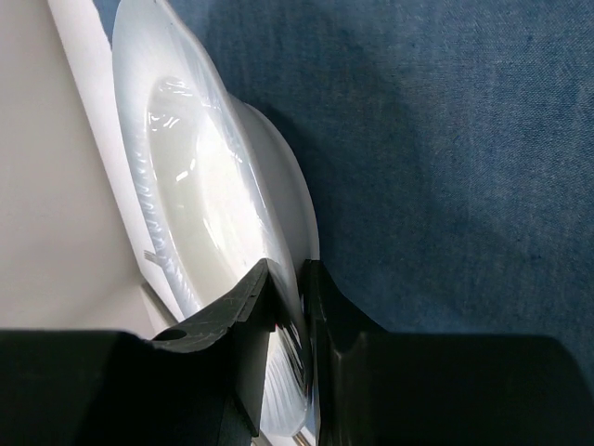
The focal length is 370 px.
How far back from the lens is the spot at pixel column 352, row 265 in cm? About 16.2 cm
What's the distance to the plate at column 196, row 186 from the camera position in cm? About 24.0 cm
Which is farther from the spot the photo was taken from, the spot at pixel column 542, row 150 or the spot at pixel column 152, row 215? The spot at pixel column 152, row 215
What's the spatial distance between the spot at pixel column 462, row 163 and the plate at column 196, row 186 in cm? About 18.0 cm
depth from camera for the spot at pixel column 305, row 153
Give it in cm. About 16.0 cm
